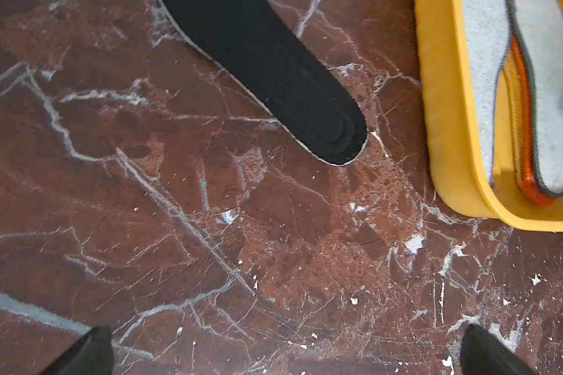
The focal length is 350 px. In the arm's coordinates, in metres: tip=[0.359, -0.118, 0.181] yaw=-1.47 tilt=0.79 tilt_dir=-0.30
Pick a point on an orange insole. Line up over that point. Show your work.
Orange insole: pixel (522, 120)
Going straight down, the gripper lands at: (203, 282)
Gap right in the picture ≈ 0.327 m
Gap up in the picture ≈ 0.144 m
Picture right, in the arm's axes = (cos(yaw), sin(yaw)) = (cos(-1.47), sin(-1.47)) = (0.101, -0.995)
Picture up, in the arm's axes = (-sin(yaw), cos(yaw)) = (0.995, 0.101)
Move = gap right × picture right + gap up × picture up = 0.327 × (0.101, -0.995) + 0.144 × (0.995, 0.101) = (0.176, -0.311) m
Goal = tip + move = (0.359, -0.118) + (0.176, -0.311) = (0.535, -0.429) m
Length of the move = √(0.176² + (-0.311)²) = 0.357 m
Lined up already (within 0.02 m)? 0.357 ≥ 0.02, so no
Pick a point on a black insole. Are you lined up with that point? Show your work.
Black insole: pixel (250, 45)
Going straight down, the gripper lands at: (203, 282)
Gap right in the picture ≈ 0.028 m
Gap up in the picture ≈ 0.174 m
Picture right, in the arm's axes = (cos(yaw), sin(yaw)) = (cos(-1.47), sin(-1.47)) = (0.101, -0.995)
Picture up, in the arm's axes = (-sin(yaw), cos(yaw)) = (0.995, 0.101)
Move = gap right × picture right + gap up × picture up = 0.028 × (0.101, -0.995) + 0.174 × (0.995, 0.101) = (0.176, -0.010) m
Goal = tip + move = (0.359, -0.118) + (0.176, -0.010) = (0.535, -0.128) m
Length of the move = √(0.176² + (-0.010)²) = 0.176 m
Lined up (within 0.02 m)? 0.176 ≥ 0.02, so no
